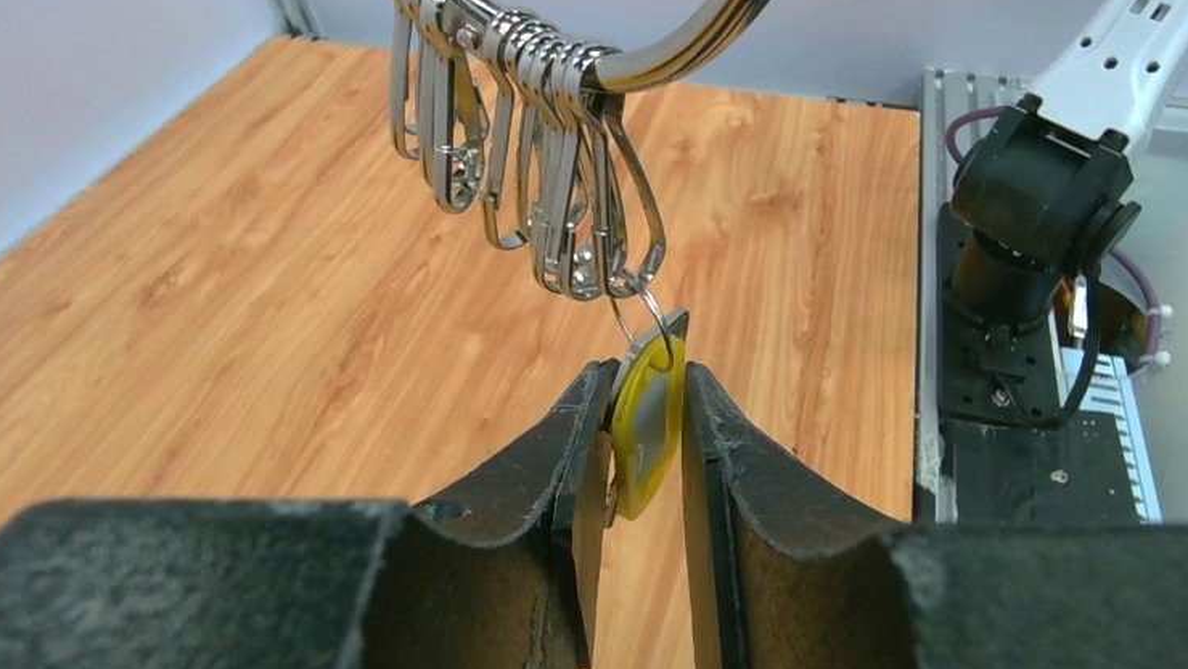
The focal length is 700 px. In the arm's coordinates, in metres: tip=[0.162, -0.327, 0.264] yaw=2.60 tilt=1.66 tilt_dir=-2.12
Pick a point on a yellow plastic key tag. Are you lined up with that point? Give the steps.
Yellow plastic key tag: pixel (645, 401)
Where the gripper would land, going straight down: (644, 377)
Gap right in the image ≈ 0.001 m
Gap up in the image ≈ -0.012 m
Image right, in the arm's axes = (cos(yaw), sin(yaw)) = (cos(2.60), sin(2.60)) = (-0.857, 0.516)
Image up, in the arm's axes = (-sin(yaw), cos(yaw)) = (-0.516, -0.857)
Move = gap right × image right + gap up × image up = 0.001 × (-0.857, 0.516) + (-0.012) × (-0.516, -0.857) = (0.005, 0.011) m
New position = tip + move = (0.162, -0.327) + (0.005, 0.011) = (0.167, -0.316) m
Length of the move = √(0.005² + 0.011²) = 0.012 m
Lined up (within 0.02 m)? 0.012 < 0.02, so yes
